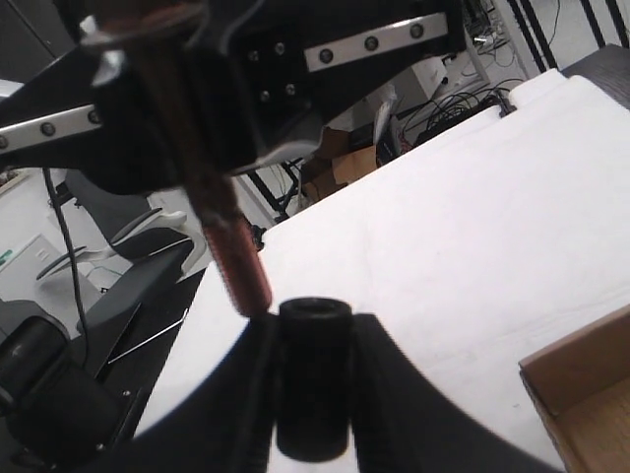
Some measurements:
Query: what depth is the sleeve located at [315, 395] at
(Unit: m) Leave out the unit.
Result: 0.106
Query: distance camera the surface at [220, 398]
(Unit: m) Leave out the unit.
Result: 0.079
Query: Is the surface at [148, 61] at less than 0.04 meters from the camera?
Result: no
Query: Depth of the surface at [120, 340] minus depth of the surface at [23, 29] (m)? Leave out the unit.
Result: -2.749
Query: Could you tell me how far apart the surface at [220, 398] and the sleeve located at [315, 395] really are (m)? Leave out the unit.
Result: 0.032
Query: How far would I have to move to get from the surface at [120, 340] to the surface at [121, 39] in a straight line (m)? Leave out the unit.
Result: 0.793
